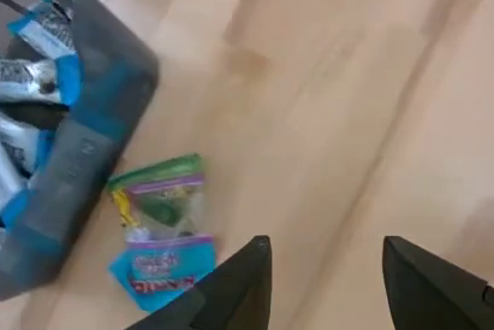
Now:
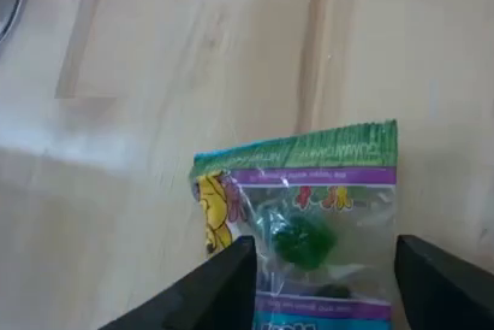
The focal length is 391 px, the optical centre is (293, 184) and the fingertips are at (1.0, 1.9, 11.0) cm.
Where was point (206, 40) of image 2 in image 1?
[343, 50]
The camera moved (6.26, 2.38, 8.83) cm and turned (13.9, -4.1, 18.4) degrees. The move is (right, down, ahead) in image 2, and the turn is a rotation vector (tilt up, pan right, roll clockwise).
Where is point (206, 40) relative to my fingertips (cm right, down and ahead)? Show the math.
In image 1: (343, 50)
Lens distortion: small
With the camera's turn undone = (343, 50) rotated by (-13.9, 4.1, -18.4) degrees = (340, 135)
Shift in x = 340 − 206 = 134 px
Pixels from centre = 340 − 293 = 47 px
Depth = (focal length × move right − pixels from centre × move ahead) ÷ shift = (391 × 6.26 − 47 × 8.83) ÷ 134 = (2447.66 − 415.01) ÷ 134 = 2032.65 ÷ 134 = 15.2 cm
Right of the camera = (x − centre x) × depth ÷ focal length = (206 − 293) × 15.2 ÷ 391 = -3.4 cm
Down from the camera = (y − centre y) × depth ÷ focal length = (40 − 184) × 15.2 ÷ 391 = -5.6 cm
Offset = (right, down, depth) − fingertips = (-3.4, -5.6, 15.2) − (1.0, 1.9, 11.0) = (-4.4, -7.5, 4.2) cm
Between the fingers? no
